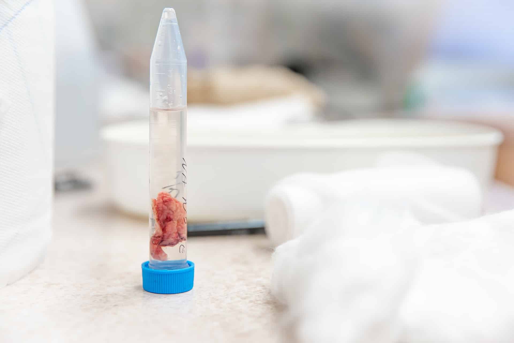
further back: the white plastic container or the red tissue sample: The white plastic container
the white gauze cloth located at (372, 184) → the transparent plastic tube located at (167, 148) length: 4.6 inches
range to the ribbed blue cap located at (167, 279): 12.9 inches
